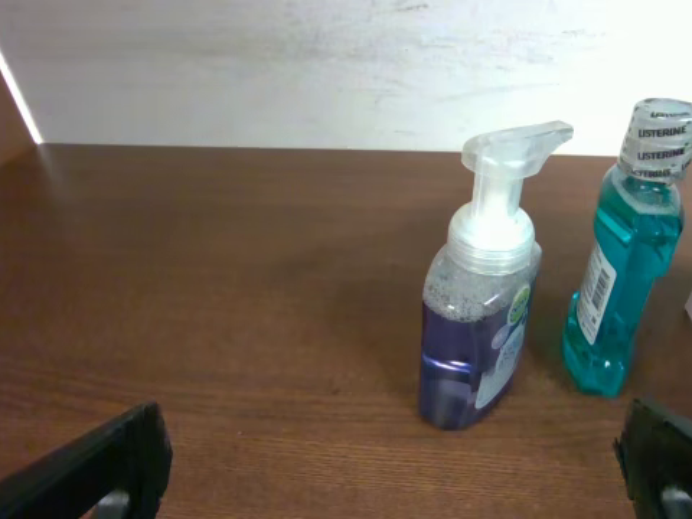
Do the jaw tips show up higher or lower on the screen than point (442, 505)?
higher
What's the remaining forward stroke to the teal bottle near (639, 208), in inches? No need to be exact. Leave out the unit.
6
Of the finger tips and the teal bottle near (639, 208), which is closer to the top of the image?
the teal bottle near (639, 208)
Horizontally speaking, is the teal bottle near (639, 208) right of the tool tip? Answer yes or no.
yes
